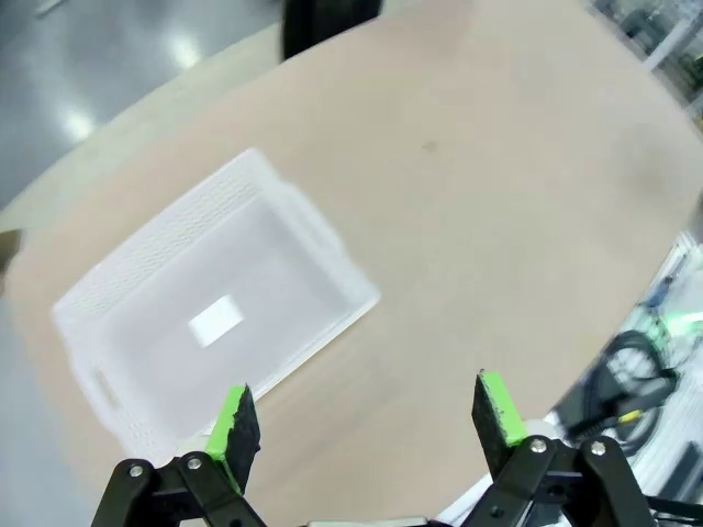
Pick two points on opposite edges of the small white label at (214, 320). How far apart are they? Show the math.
Actual size: about 3.5 cm
Edges: (205, 308), (224, 333)
Size in the image = sqrt((224 - 205)^2 + (333 - 308)^2) = 31 px
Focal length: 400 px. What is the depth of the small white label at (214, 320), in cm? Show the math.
Depth = focal length * actual size / size in the image = 400 * 3.5 / 31 = 45.2 cm
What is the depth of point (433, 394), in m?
0.420
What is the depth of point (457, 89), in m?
0.518
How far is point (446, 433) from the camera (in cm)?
41.0
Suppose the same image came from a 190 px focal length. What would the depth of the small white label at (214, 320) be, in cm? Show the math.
Depth = focal length * actual size / size in the image = 190 * 3.5 / 31 = 21.5 cm
